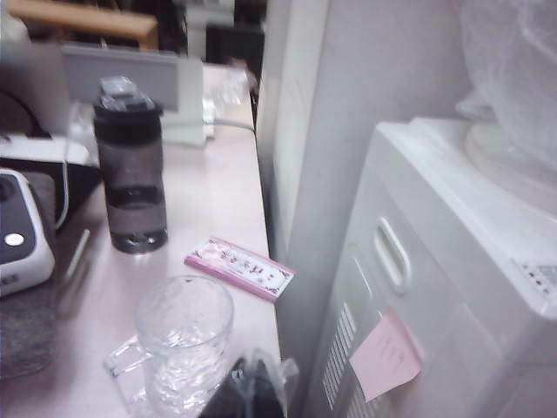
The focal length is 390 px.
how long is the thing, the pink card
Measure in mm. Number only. 130
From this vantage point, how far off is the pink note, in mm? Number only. 379
